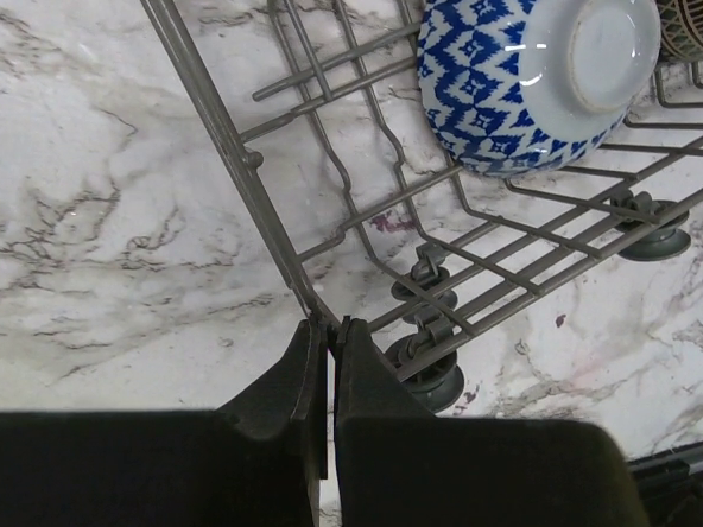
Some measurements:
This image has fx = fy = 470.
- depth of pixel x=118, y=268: 20.4 cm.
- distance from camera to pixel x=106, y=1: 17.5 cm.
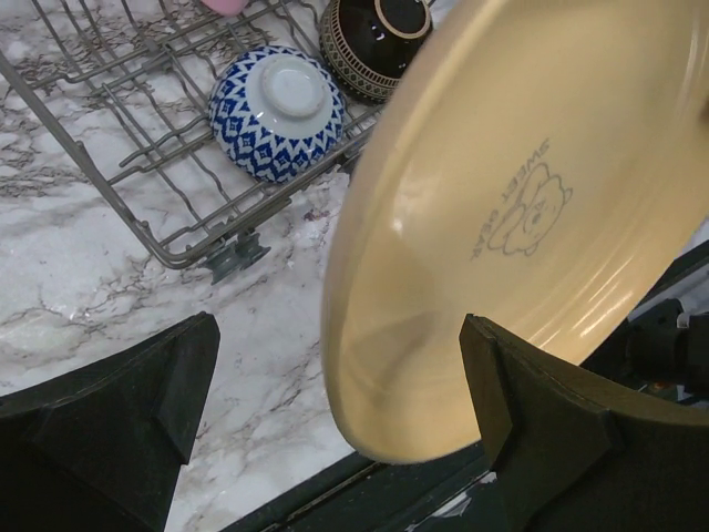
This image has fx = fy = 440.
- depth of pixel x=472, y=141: 11.6 cm.
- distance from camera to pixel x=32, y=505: 6.8 cm.
